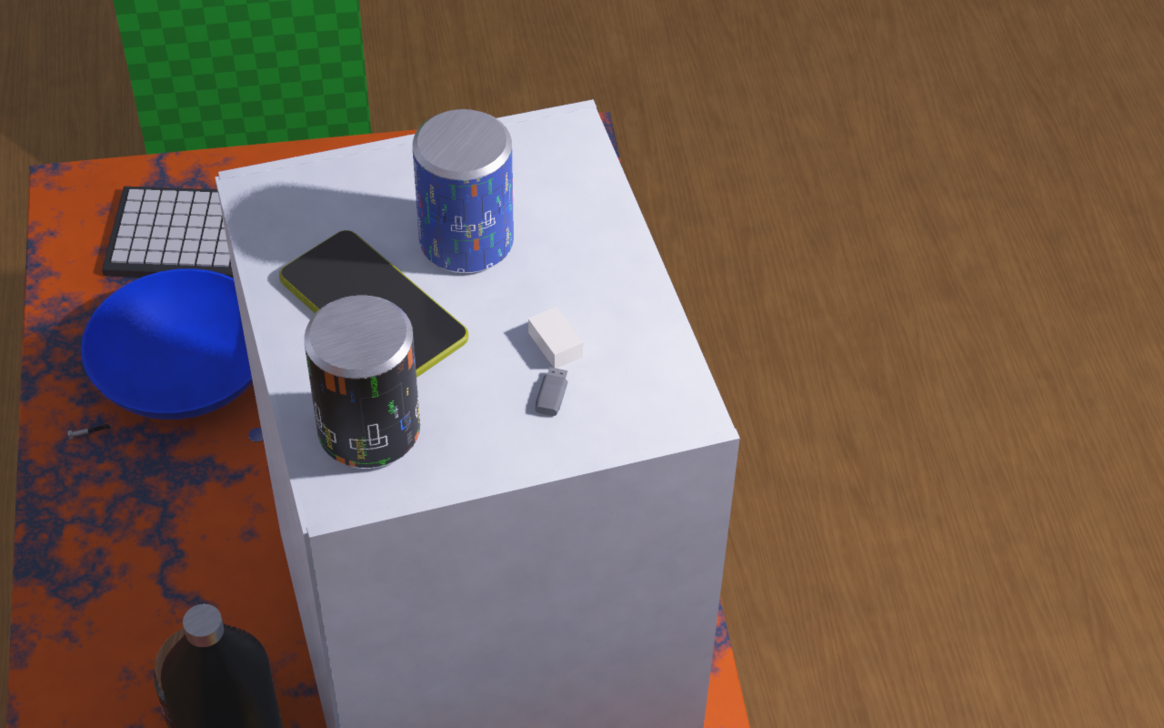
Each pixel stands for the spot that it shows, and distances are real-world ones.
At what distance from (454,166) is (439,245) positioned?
0.081 m

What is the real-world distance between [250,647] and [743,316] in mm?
1695

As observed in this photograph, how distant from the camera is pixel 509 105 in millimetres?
3479

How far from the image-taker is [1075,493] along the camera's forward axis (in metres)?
2.957

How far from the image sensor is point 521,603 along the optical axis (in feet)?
4.934

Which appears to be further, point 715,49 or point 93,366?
point 715,49

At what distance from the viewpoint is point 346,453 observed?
4.536ft

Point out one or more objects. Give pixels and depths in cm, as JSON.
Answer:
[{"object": "bowl", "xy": [169, 345], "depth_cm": 211.9}, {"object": "can", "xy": [363, 380], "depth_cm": 131.7}]

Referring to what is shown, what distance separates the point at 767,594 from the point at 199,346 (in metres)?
1.049

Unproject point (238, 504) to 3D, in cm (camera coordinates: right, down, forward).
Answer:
(-34.8, 14.3, 199.2)

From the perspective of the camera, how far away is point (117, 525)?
197.4 centimetres

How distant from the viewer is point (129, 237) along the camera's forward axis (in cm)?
220.5

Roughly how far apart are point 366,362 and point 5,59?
2454 millimetres

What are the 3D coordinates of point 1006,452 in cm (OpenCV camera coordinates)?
(64.9, 13.6, 300.4)

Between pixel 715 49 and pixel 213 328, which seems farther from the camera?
pixel 715 49

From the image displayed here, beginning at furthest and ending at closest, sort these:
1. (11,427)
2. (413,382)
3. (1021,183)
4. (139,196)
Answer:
(1021,183) > (11,427) > (139,196) > (413,382)

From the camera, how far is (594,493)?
1.420 m

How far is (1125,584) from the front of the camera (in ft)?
9.366
